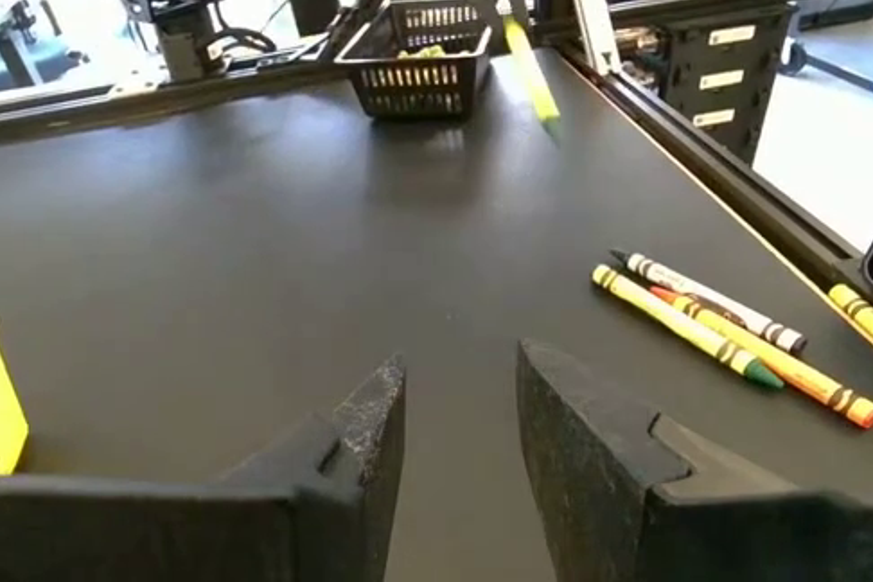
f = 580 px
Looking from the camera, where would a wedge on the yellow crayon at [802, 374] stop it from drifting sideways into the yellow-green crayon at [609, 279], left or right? left
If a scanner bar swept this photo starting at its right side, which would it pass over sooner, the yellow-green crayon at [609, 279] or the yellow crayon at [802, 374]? the yellow crayon
